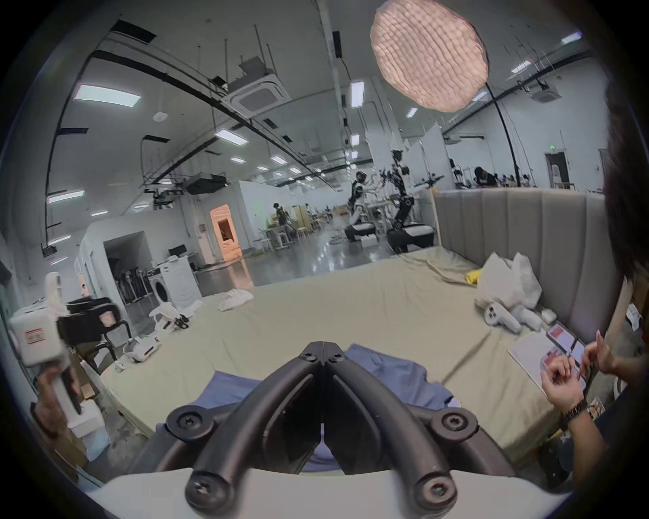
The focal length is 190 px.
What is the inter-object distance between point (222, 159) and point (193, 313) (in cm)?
753.4

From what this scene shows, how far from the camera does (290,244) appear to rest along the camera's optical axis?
647.2 cm

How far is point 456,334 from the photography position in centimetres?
43.3

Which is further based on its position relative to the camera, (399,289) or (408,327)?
(399,289)

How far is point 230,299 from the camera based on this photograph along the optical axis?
109.1cm

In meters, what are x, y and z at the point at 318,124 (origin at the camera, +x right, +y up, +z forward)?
(-0.231, 5.527, 6.566)

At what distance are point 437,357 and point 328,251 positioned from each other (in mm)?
3897

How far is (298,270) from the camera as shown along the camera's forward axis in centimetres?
345.6

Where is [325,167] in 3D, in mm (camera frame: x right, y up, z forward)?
(31, 3860, 7430)

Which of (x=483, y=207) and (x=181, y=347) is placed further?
(x=181, y=347)

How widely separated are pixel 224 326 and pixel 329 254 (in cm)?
323.3

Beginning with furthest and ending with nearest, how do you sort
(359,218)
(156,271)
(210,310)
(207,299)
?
1. (359,218)
2. (156,271)
3. (207,299)
4. (210,310)

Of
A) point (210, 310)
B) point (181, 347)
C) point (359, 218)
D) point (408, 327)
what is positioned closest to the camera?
point (408, 327)

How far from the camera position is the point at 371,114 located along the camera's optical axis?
5.017 meters

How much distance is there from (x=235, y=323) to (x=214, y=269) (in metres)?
6.190

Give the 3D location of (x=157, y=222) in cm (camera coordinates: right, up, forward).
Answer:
(-631.0, 142.2, 534.3)

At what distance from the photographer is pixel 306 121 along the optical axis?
6384mm

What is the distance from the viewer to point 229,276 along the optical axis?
176.92 inches

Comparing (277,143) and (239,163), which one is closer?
(277,143)

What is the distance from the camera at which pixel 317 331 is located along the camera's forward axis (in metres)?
0.656

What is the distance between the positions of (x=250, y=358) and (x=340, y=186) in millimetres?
7598

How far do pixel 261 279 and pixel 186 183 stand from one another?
539.9 cm

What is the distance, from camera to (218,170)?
21.186 feet
